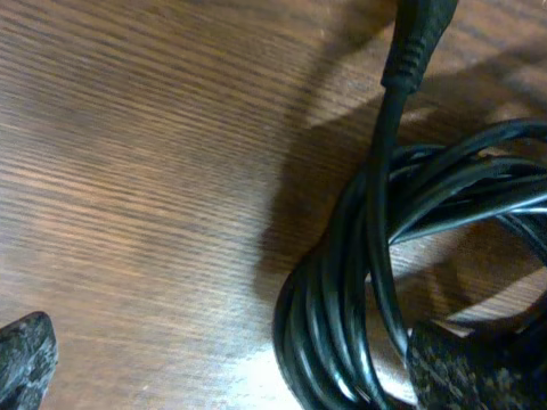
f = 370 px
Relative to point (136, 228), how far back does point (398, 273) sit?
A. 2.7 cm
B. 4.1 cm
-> A. 2.7 cm
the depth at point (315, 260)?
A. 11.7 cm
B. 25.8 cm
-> A. 11.7 cm
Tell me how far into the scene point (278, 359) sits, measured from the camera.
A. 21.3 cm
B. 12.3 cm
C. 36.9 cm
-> B. 12.3 cm
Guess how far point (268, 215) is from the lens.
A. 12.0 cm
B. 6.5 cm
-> A. 12.0 cm
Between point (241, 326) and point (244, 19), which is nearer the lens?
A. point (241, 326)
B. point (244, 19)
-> B. point (244, 19)
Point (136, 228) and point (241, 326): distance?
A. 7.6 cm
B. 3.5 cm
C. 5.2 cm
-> C. 5.2 cm
